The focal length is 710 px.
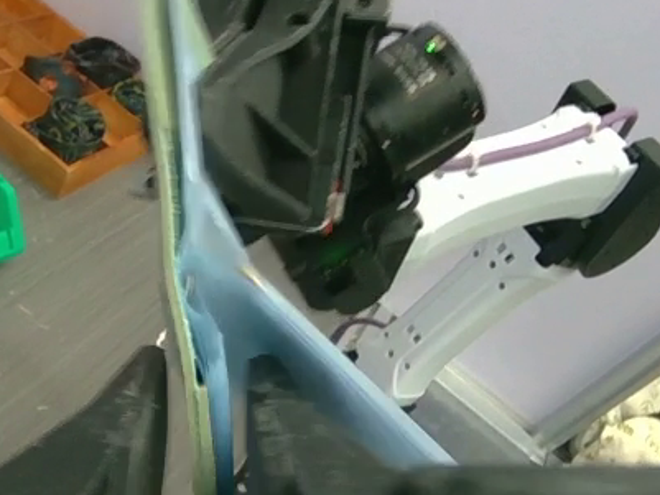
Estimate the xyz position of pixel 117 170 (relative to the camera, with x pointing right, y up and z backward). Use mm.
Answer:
(-281, 103, -914)

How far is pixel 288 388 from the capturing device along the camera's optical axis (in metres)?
0.12

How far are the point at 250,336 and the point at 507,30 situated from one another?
0.78 m

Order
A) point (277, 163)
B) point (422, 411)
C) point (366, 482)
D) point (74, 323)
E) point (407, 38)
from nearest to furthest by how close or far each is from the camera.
point (366, 482) < point (277, 163) < point (407, 38) < point (74, 323) < point (422, 411)

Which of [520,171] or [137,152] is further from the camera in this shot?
[137,152]

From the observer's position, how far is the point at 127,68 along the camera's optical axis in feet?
3.22

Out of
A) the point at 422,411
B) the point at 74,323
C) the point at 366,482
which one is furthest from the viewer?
the point at 422,411

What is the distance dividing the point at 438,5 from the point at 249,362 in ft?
2.59

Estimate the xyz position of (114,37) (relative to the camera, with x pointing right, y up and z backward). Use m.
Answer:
(-0.313, 0.306, -1.003)

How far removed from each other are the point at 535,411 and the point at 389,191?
722 mm

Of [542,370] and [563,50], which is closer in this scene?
[563,50]

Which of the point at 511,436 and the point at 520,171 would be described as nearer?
the point at 520,171

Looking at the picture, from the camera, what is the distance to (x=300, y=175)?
0.789ft

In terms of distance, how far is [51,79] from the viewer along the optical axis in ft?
2.87

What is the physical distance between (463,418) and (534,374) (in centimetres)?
11.5

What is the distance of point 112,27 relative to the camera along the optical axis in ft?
3.27

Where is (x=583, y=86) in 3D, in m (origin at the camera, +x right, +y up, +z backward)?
(0.170, 0.110, -0.523)

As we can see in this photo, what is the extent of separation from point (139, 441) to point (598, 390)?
3.105ft

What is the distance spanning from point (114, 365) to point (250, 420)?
0.64m

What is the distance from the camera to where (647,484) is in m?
0.04

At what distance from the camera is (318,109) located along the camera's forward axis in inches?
9.68

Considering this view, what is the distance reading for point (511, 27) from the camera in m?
0.83

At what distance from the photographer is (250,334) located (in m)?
0.13
